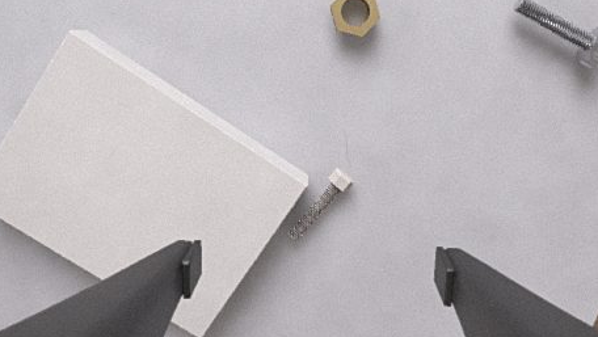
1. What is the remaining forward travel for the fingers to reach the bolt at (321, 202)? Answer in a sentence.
Ignoring sideways offset, the bolt at (321, 202) is ahead of the fingertips along the tool axis by 17.8cm.
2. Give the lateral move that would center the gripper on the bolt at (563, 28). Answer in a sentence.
The left/right displacement of the bolt at (563, 28) relative to the tool tip is 13.8cm right.
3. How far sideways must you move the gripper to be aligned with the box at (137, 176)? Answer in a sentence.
I need to move sideways to line up with the box at (137, 176), and the move is 10.5cm left.
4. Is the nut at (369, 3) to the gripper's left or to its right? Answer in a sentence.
The nut at (369, 3) is positioned to the gripper's right.
